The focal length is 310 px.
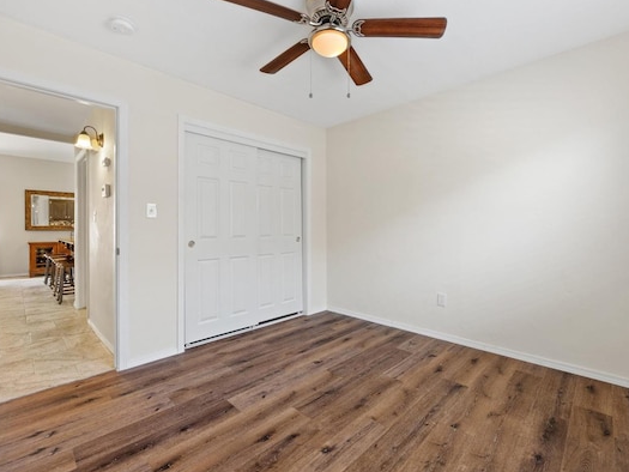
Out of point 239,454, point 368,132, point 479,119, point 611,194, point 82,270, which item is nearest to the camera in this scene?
point 239,454

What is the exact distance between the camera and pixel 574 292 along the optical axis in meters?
2.21

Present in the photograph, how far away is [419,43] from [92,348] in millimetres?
3760

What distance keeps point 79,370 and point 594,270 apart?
394cm

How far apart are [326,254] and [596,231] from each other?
2734mm

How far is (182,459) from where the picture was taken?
5.03ft

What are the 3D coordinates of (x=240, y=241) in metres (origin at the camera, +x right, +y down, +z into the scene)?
(-0.77, 0.05, 3.31)

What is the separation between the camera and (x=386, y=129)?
338 cm

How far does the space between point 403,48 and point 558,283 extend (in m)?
2.14

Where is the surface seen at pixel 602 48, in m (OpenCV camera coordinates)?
(2.06, -1.34, 2.06)

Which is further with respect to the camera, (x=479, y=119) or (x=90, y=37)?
(x=479, y=119)

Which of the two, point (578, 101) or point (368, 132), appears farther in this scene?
point (368, 132)

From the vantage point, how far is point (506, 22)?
6.27 ft

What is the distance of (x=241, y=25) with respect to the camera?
6.65 feet

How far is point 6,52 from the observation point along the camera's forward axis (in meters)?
2.03

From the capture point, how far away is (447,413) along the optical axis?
5.97ft

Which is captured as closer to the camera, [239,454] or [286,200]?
[239,454]

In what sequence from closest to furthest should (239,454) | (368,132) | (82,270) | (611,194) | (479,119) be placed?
(239,454) → (611,194) → (479,119) → (368,132) → (82,270)

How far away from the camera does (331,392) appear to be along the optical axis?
2.08m

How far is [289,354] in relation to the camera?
2.72 m

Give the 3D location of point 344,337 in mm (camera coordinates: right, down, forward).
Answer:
(309, 1012, 3096)

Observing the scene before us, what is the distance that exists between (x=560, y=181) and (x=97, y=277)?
171 inches

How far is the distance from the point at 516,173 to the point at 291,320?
9.08 feet
